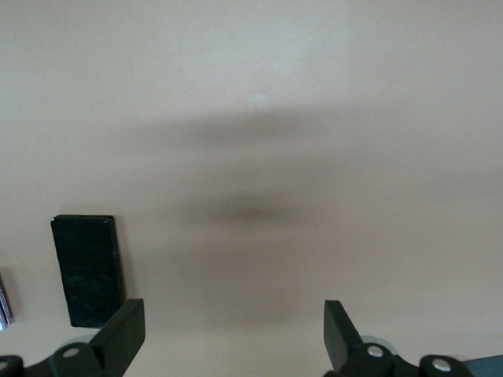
Approach-axis distance from fingertips to the long black slab phone at (86, 269), please. A rough figure will do. -> Roughly 205 mm.
The long black slab phone at (86, 269), left or right of the fingertips, and how much? A rough figure will do. -> Left: 196 mm.
